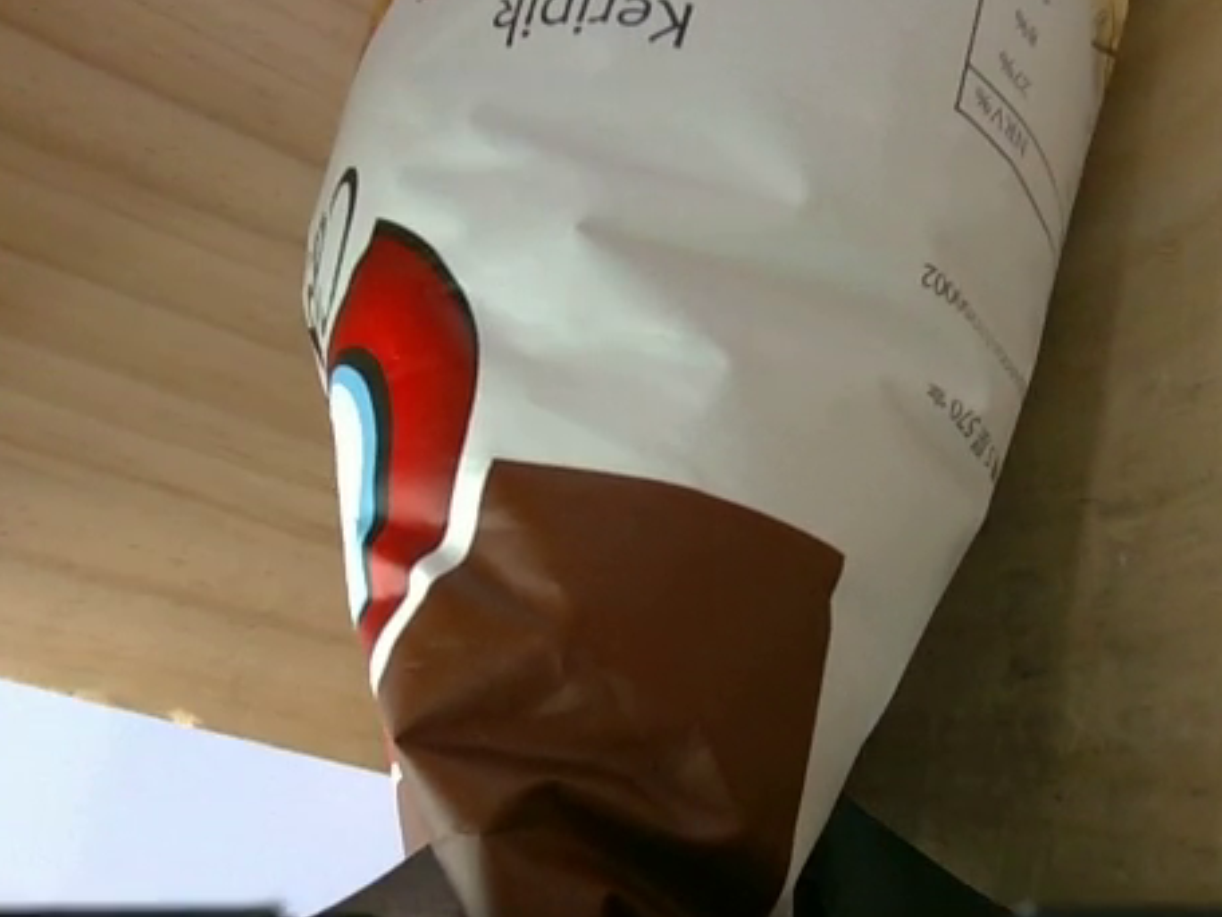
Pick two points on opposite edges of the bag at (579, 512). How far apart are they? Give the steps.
Actual size ≈ 6.0 cm
Opposite edges: (336, 449), (932, 604)
Apparent size = √((932 − 336)² + (604 − 449)²) = 616 px
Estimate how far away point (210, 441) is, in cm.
21.2
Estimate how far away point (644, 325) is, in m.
0.090
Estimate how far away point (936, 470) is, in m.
0.100
